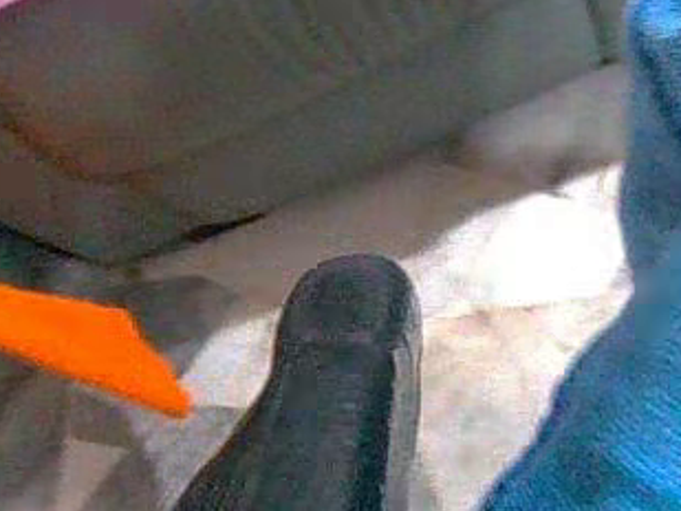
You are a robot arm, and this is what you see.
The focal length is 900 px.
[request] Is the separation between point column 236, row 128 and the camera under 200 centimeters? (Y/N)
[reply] Y.
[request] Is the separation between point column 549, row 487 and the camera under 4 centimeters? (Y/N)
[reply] N.
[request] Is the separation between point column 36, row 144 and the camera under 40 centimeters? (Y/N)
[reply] N.
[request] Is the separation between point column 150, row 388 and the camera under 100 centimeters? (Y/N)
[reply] Y.
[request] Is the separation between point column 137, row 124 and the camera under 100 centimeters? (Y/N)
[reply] Y.
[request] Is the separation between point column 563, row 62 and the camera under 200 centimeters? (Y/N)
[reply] Y.
